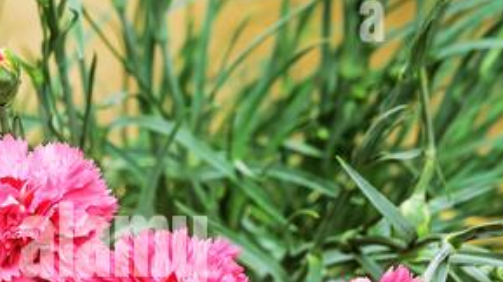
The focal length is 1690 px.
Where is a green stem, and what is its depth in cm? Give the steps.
Position in the image: (429, 140)
Endpoints: (423, 68), (425, 192)
Apparent span = √((425 - 423)² + (192 - 68)²) = 124 px
True span ≈ 3.6 cm
Distance = focal length · true span / apparent span = 1690 · 3.6 / 124 = 49.1 cm
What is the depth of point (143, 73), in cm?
60.2
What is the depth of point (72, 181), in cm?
40.1
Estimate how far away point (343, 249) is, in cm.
53.7
